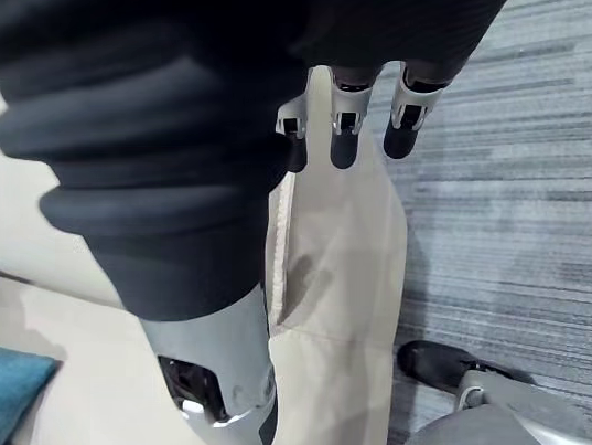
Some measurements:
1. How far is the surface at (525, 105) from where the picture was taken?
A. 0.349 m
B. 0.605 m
B
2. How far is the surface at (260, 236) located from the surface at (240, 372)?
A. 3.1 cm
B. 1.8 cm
A
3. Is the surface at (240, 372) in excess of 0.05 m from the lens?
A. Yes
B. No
A
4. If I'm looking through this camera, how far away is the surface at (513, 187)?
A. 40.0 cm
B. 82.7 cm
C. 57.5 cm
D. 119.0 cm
C
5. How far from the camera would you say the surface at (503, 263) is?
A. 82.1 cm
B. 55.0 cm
B
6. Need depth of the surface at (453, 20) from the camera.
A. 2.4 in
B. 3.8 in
A
